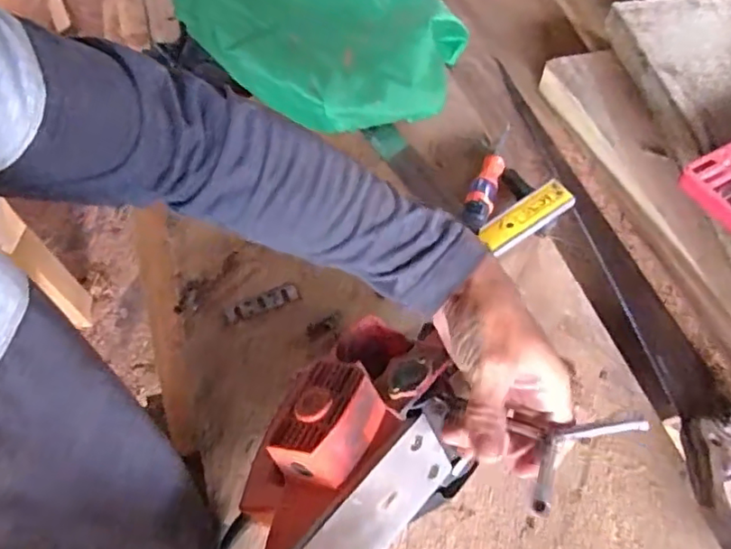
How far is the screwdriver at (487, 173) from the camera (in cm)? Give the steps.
Edges: (509, 125), (467, 226)
True span across the line of sight ≈ 12.4 cm
Apparent span = √((509 - 467)² + (226 - 125)²) = 109 px
Focal length ≈ 570 px
Depth = focal length · true span / apparent span = 570 · 12.4 / 109 = 64.8 cm
